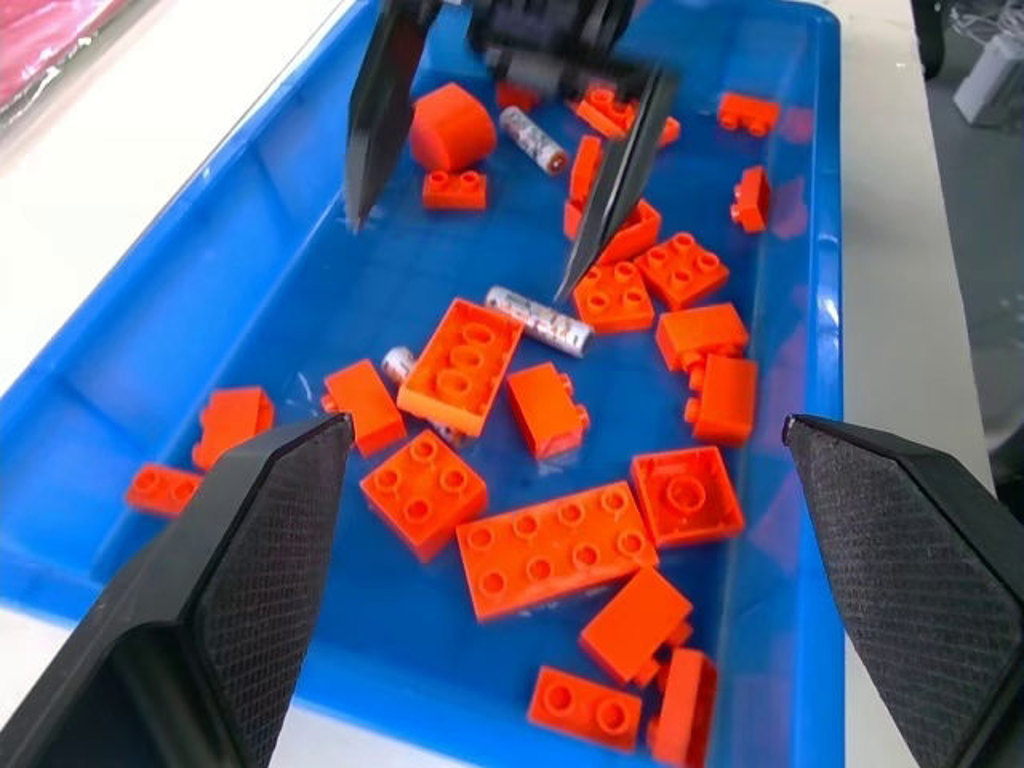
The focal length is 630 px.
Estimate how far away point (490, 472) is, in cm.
22.6
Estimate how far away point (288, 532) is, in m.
0.075
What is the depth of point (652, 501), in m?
0.201
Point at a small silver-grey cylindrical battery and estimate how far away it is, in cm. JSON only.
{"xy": [541, 322], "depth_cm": 25.3}
